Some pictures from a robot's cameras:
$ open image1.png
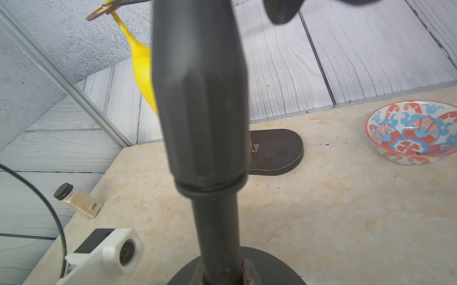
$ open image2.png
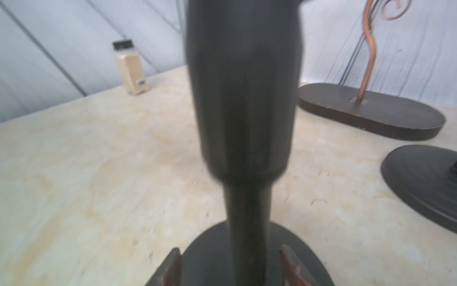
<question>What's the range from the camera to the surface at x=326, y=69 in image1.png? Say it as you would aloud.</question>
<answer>forty-five centimetres</answer>
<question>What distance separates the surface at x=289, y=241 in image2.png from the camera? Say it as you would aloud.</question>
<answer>thirteen centimetres</answer>
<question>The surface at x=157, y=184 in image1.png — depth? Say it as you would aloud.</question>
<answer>fifty-one centimetres</answer>
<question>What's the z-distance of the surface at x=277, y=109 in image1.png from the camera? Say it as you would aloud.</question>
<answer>fifty-four centimetres</answer>
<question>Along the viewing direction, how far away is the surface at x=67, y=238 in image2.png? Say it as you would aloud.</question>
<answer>sixteen centimetres</answer>
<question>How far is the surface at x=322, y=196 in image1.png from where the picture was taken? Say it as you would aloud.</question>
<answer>thirty-two centimetres</answer>
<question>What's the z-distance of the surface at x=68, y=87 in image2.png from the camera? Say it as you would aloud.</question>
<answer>forty-three centimetres</answer>
